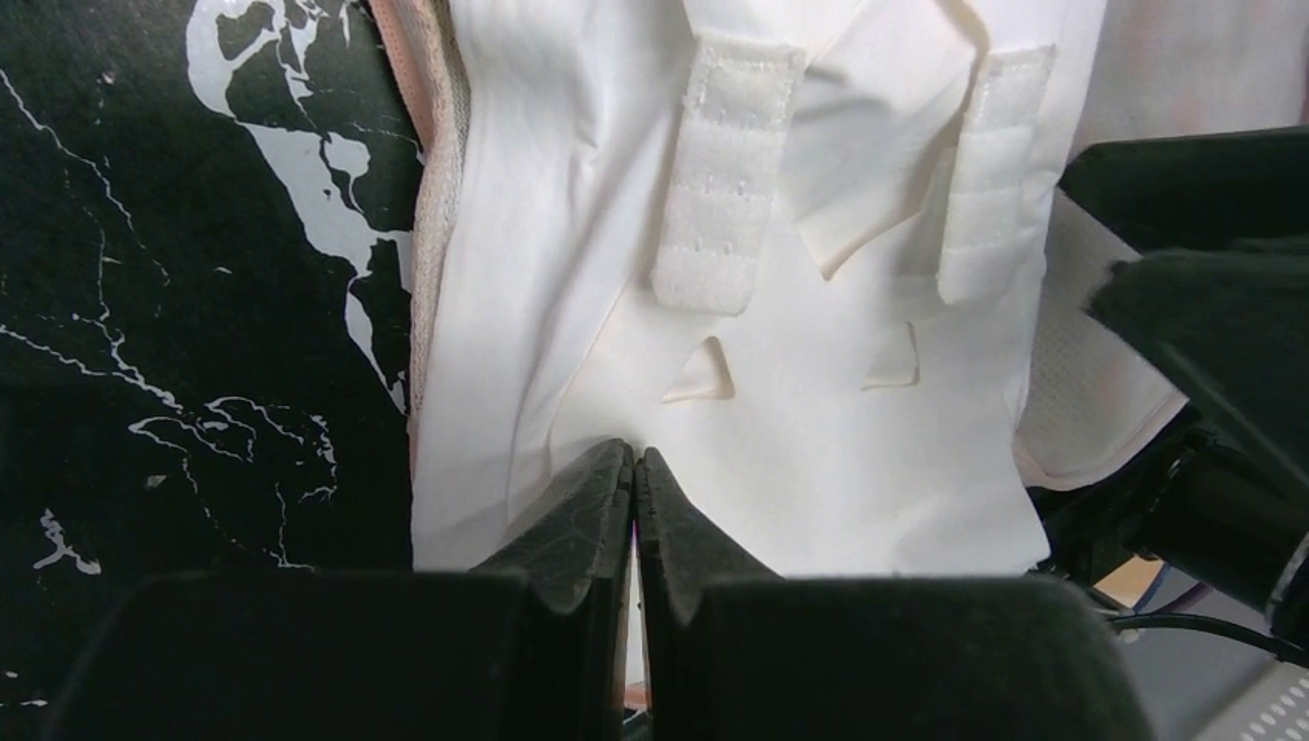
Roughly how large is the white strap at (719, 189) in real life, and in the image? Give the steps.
Real size ≈ 4.7 cm
Edges: (692, 309), (753, 41)
Apparent size = √((753 − 692)² + (309 − 41)²) = 275 px
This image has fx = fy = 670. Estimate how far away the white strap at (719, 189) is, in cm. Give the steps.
Distance = focal length × real size / apparent size = 670 × 4.7 / 275 = 11.5 cm
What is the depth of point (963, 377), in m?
0.170
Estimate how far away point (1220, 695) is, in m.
0.520
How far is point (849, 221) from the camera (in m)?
0.138
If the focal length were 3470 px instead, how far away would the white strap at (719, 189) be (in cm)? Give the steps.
Distance = focal length × real size / apparent size = 3470 × 4.7 / 275 = 59.3 cm
